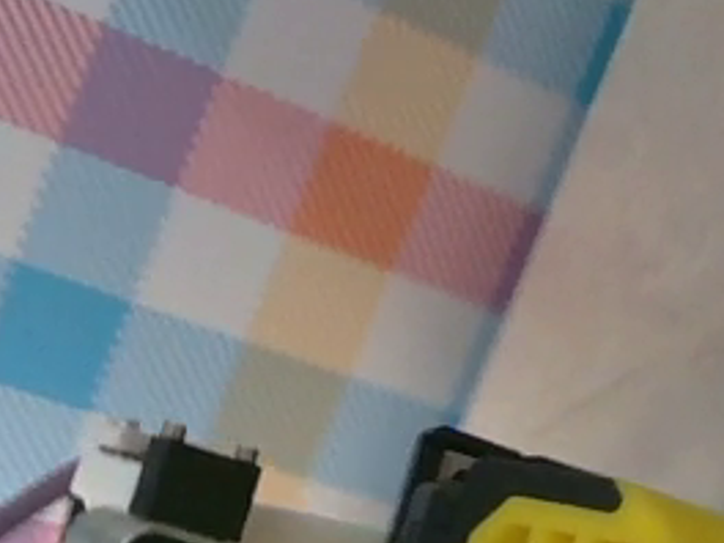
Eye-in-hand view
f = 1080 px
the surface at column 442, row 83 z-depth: 817 mm
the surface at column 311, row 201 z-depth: 802 mm
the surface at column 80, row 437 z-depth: 779 mm
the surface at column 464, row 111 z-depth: 826 mm
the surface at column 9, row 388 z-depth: 759 mm
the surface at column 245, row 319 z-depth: 801 mm
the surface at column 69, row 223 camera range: 753 mm
